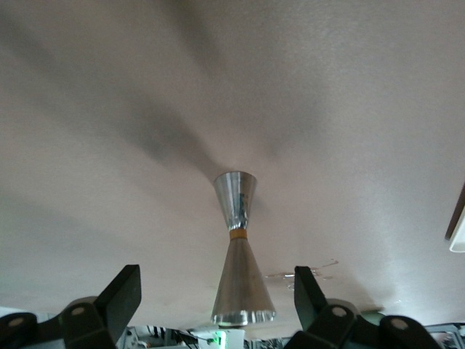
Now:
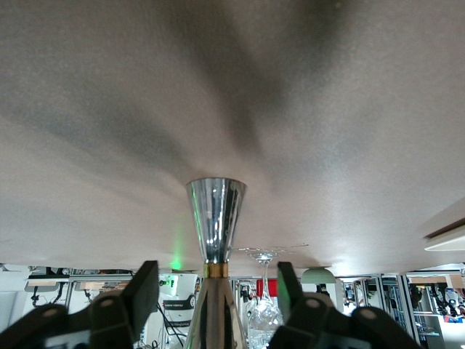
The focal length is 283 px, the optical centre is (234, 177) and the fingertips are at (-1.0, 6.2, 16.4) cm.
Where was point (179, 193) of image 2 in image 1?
[209, 193]
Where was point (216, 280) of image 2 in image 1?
[234, 242]
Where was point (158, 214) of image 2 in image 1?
[197, 225]
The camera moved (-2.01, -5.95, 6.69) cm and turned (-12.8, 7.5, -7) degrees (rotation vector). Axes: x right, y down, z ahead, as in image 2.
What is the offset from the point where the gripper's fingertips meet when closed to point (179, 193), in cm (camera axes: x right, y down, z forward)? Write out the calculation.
In image 1: (209, 193)
Lens distortion: small
Without the rotation = (209, 193) rotated by (12.8, -7.5, 7) degrees = (172, 123)
Disparity in y = 123 - 193 = -70 px
Pixels from centre = 123 - 177 = -54 px
Depth = (focal length × move down - pixels from centre × move ahead) / disparity = (283 × (-5.95) - (-54) × 6.69) / (-70) = (-1683.85 - (-361.26)) / (-70) = -1322.59 / (-70) = 18.9 cm
Right of the camera = (x - centre x) × depth / focal length = (179 - 234) × 18.9 / 283 = -3.7 cm
Down from the camera = (y - centre y) × depth / focal length = (193 - 177) × 18.9 / 283 = 1.1 cm
Offset = (right, down, depth) - fingertips = (-3.7, 1.1, 18.9) - (-1.0, 6.2, 16.4) = (-2.7, -5.1, 2.5) cm
Is that point where the fingertips would close? no
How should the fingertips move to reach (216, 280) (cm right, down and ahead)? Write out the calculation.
In image 1: (234, 242)
Lens distortion: small
Without the rotation = (234, 242) rotated by (12.8, -7.5, 7) degrees = (193, 175)
Disparity in y = 175 - 280 = -105 px
Pixels from centre = 175 - 177 = -2 px
Depth = (focal length × move down - pixels from centre × move ahead) / disparity = (283 × (-5.95) - (-2) × 6.69) / (-105) = (-1683.85 - (-13.38)) / (-105) = -1670.47 / (-105) = 15.9 cm
Right of the camera = (x - centre x) × depth / focal length = (216 - 234) × 15.9 / 283 = -1.0 cm
Down from the camera = (y - centre y) × depth / focal length = (280 - 177) × 15.9 / 283 = 5.8 cm
Offset = (right, down, depth) - fingertips = (-1.0, 5.8, 15.9) - (-1.0, 6.2, 16.4) = (0.0, -0.4, -0.5) cm
Is that point where the fingertips would close? yes
